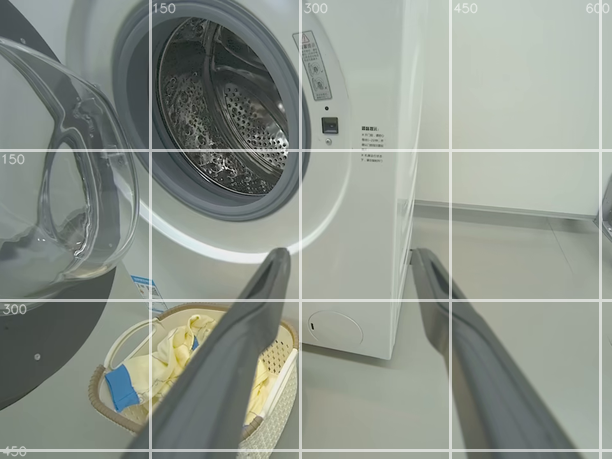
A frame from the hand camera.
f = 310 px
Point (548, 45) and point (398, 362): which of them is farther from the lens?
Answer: Point (548, 45)
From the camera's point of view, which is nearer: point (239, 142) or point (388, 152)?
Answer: Point (388, 152)
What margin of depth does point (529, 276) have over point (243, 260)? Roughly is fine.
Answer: 202 millimeters
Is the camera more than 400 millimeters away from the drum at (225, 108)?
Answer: Yes
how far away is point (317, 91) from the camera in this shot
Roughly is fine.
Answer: 410 millimeters
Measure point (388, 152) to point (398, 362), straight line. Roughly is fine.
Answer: 432 millimeters
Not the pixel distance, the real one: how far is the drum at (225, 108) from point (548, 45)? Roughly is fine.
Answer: 833 millimeters
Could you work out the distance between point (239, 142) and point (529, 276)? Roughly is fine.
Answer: 870 millimeters
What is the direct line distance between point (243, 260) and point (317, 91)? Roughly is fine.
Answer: 312 millimeters
